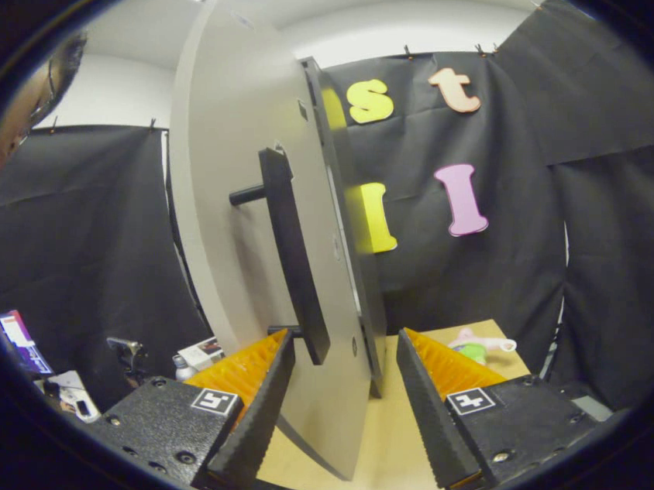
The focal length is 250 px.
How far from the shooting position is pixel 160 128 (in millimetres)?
994

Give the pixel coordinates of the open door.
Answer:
[232, 210]

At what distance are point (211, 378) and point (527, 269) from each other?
101.5cm

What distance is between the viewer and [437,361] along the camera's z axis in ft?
0.325

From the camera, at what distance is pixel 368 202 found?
886 millimetres

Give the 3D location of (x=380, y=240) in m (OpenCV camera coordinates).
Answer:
(0.193, -0.019, 0.887)

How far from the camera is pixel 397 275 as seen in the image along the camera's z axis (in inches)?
34.72

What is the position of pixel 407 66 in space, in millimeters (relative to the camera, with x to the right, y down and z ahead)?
(323, -856, 748)

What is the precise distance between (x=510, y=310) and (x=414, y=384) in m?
0.966

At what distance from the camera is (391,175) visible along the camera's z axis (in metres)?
0.849

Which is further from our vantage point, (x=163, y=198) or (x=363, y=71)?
(x=163, y=198)

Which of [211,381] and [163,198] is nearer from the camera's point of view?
[211,381]

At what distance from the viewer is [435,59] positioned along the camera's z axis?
693mm

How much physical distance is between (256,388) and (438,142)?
3.118ft

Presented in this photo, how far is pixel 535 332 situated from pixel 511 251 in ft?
1.518

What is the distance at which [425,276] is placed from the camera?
0.849m

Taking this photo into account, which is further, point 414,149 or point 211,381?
point 414,149

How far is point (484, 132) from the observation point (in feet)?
2.280
